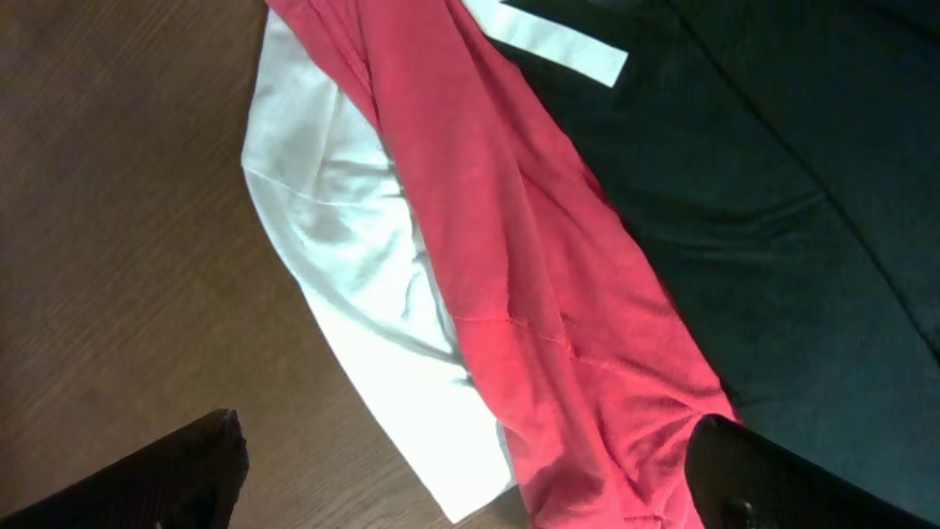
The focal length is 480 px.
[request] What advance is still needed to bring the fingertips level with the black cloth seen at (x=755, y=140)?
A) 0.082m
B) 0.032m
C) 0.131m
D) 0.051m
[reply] C) 0.131m
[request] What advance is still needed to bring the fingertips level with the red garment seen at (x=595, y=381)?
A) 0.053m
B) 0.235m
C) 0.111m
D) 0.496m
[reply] C) 0.111m
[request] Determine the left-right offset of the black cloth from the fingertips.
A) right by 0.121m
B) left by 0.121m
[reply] A) right by 0.121m
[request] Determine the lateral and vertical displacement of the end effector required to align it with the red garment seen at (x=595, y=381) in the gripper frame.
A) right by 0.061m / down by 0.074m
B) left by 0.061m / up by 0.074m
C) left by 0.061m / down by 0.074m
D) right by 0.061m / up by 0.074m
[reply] A) right by 0.061m / down by 0.074m
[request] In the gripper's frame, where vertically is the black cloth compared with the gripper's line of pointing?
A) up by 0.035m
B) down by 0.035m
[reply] A) up by 0.035m
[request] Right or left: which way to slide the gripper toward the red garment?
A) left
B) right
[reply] B) right
